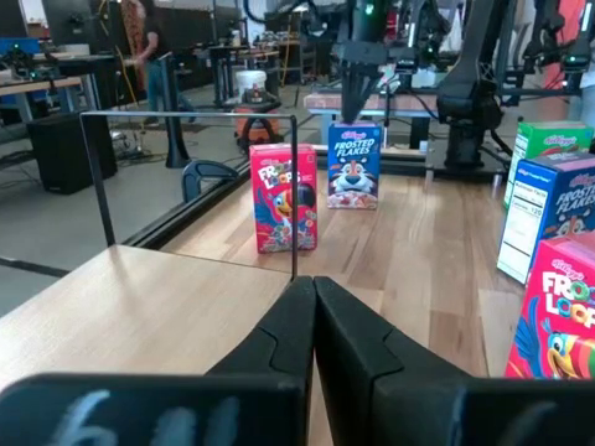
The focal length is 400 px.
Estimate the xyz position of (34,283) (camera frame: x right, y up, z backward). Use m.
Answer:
(-1.349, -0.308, -1.980)

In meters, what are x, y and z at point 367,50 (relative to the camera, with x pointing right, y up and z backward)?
(0.078, 0.194, -0.454)

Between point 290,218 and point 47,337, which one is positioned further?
point 290,218

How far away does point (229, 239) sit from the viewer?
1.690ft

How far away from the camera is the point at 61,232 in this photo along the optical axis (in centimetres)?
253.7

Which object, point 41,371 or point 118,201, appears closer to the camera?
point 41,371

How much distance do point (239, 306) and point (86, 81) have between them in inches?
161.47

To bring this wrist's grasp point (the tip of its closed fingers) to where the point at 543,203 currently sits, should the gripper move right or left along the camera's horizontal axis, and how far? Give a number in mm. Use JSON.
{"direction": "right", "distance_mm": 215}

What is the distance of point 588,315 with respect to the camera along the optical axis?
218 mm

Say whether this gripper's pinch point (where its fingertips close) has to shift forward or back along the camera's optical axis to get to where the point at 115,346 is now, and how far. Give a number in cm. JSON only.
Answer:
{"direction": "forward", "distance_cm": 16.0}

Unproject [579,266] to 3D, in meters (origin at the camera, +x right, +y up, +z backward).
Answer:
(0.150, -0.024, -0.218)

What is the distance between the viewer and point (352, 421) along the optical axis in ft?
0.23

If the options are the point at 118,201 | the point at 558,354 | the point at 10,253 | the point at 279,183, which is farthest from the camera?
the point at 118,201

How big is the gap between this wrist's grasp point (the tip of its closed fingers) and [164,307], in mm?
232

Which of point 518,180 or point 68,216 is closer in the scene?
point 518,180

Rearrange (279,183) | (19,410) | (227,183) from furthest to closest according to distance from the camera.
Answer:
1. (227,183)
2. (279,183)
3. (19,410)

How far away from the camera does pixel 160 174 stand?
11.704 feet

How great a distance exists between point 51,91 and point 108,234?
398.8 centimetres

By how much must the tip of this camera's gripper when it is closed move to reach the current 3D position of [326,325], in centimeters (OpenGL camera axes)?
(0.1, -0.1, 2.5)

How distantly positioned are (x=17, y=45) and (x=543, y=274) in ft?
14.10

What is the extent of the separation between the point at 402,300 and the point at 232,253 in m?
0.20

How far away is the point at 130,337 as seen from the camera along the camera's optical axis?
0.915 feet

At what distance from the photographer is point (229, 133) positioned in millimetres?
4538

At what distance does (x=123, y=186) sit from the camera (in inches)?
130.37

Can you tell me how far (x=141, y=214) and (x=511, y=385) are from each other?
2.96 meters

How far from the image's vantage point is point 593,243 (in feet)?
0.76

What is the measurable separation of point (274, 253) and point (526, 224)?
263 mm
